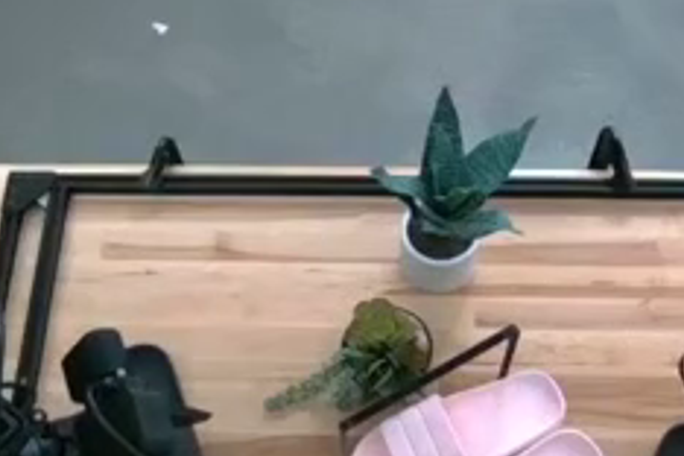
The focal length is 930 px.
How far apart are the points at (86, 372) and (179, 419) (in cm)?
8.4
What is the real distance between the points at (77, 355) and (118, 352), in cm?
3.2
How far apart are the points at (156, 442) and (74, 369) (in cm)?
12.6
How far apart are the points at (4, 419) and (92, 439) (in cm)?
7.2
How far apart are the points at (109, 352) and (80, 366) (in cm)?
2.7
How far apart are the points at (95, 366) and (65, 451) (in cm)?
7.6
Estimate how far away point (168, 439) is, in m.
0.64
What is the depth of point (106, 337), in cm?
69.7
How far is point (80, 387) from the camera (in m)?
0.70
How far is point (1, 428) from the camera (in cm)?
58.8
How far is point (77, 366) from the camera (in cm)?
70.3
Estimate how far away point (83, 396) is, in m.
0.70
